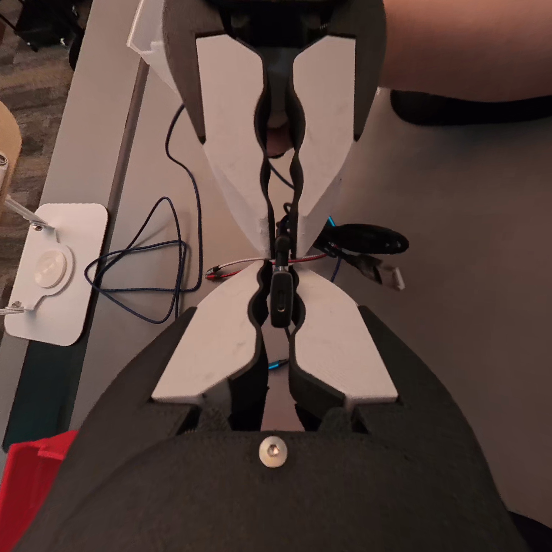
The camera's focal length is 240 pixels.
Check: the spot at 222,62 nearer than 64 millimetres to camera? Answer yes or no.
No

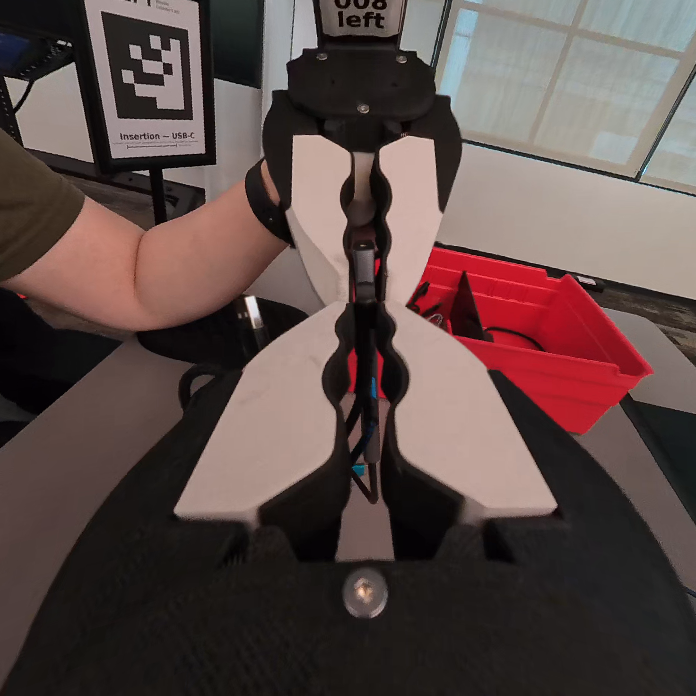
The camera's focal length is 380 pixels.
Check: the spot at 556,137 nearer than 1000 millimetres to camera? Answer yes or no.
No

